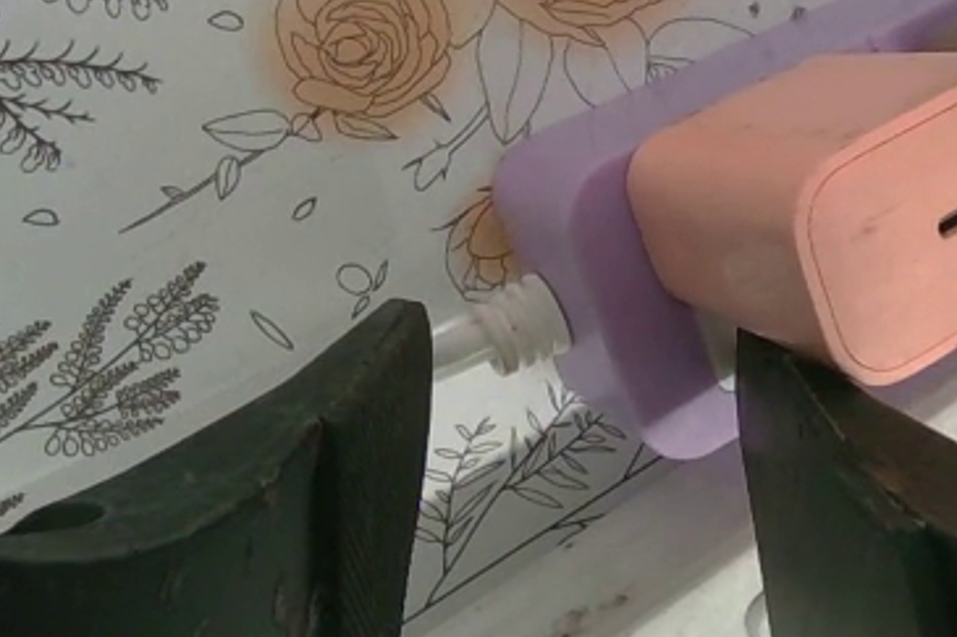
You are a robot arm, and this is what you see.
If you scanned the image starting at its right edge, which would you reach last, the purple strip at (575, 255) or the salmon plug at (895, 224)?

the purple strip

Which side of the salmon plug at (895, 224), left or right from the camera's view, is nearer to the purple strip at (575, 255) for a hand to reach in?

left

